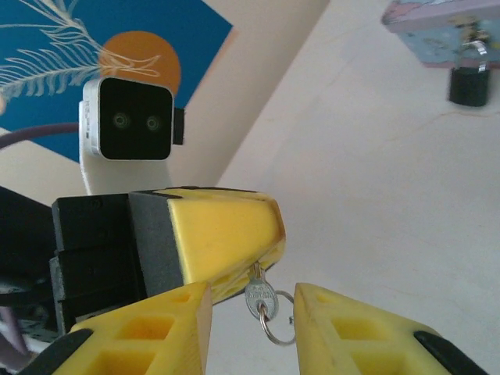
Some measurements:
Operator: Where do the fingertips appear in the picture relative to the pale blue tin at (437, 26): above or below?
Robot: below
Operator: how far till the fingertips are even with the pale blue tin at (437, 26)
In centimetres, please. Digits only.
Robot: 21.8
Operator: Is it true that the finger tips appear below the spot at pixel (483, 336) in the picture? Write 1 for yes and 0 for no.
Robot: 0
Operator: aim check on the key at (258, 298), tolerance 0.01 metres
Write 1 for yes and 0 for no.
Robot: 0
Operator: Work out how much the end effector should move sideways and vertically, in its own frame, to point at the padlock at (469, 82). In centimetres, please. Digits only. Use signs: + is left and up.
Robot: [-17.7, 3.7]
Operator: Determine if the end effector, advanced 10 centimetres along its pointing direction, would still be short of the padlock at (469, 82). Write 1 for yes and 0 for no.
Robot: 1
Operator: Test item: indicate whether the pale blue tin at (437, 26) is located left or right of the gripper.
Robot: right
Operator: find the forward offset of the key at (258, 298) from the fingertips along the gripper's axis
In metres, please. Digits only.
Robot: 0.019
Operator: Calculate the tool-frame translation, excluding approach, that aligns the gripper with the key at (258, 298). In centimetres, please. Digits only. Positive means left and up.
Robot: [-0.2, -2.0]
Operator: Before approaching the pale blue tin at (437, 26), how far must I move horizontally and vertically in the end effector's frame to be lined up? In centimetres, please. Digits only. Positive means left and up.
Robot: [-15.4, 7.8]
